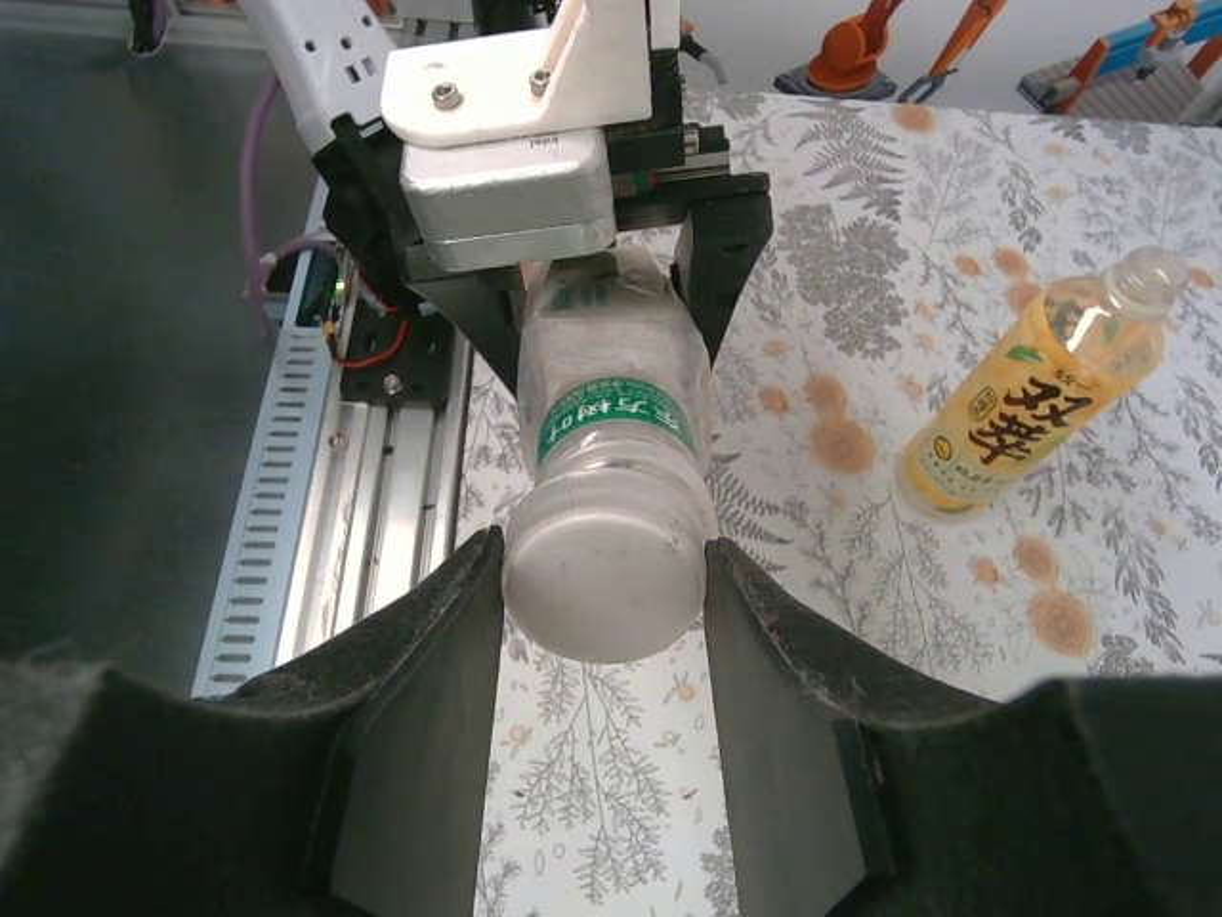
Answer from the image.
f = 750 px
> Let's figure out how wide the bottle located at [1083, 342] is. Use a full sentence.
The real width of the bottle located at [1083, 342] is roughly 0.060 metres.
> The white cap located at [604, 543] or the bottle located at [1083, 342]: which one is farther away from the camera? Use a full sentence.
Of the white cap located at [604, 543] and the bottle located at [1083, 342], the one with the larger depth is the bottle.
